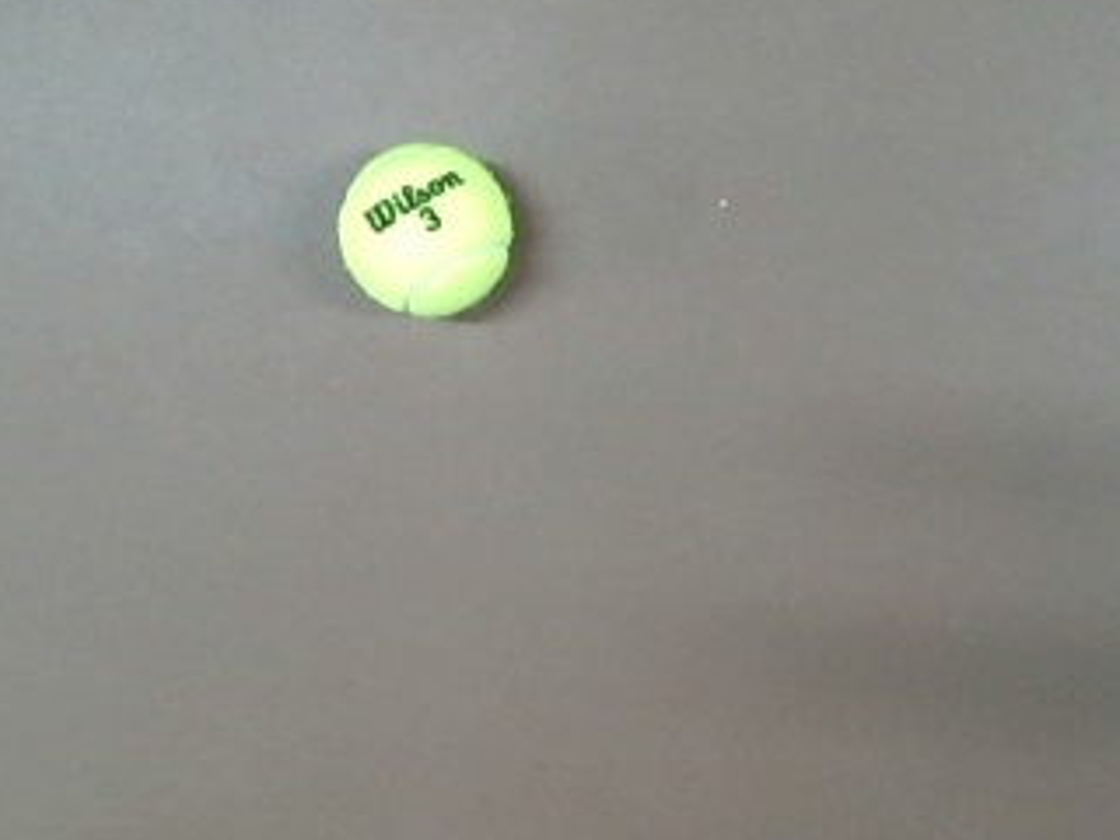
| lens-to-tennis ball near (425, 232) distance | 52.2 cm |
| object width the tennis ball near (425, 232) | 6.7 cm |
